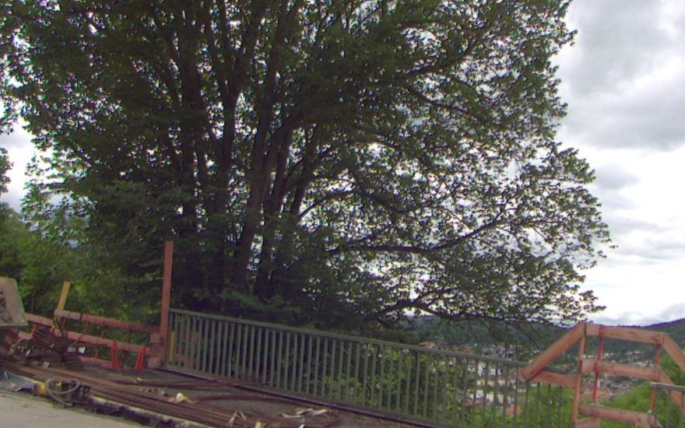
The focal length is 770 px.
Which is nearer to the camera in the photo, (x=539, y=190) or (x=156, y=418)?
(x=156, y=418)

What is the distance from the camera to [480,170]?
16.8 m

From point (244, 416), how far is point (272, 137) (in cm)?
740

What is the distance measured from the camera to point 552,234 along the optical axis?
17.4 meters

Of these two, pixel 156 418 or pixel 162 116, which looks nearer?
pixel 156 418

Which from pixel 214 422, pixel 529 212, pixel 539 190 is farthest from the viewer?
pixel 539 190

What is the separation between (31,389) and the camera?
10233mm

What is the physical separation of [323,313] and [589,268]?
5.70 metres

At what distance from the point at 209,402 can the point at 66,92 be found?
1089cm

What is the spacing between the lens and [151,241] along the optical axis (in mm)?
14488

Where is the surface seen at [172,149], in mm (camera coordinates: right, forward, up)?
(-3100, 14236, 1098)

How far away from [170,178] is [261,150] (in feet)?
6.09

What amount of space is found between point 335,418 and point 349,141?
8.96 metres

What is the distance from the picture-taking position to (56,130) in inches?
734

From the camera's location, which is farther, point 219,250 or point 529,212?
point 529,212

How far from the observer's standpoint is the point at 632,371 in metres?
9.66

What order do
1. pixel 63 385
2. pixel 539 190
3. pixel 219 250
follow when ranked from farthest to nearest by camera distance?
pixel 539 190 > pixel 219 250 > pixel 63 385

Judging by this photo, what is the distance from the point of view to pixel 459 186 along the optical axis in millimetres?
16703

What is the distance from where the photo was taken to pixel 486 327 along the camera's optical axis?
55.4ft

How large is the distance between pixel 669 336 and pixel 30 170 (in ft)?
56.7

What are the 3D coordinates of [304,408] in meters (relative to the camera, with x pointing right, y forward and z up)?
(-0.54, 10.81, -2.68)

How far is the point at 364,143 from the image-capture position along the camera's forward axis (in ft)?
59.8

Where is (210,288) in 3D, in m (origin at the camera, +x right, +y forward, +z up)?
(-2.58, 15.02, -1.42)
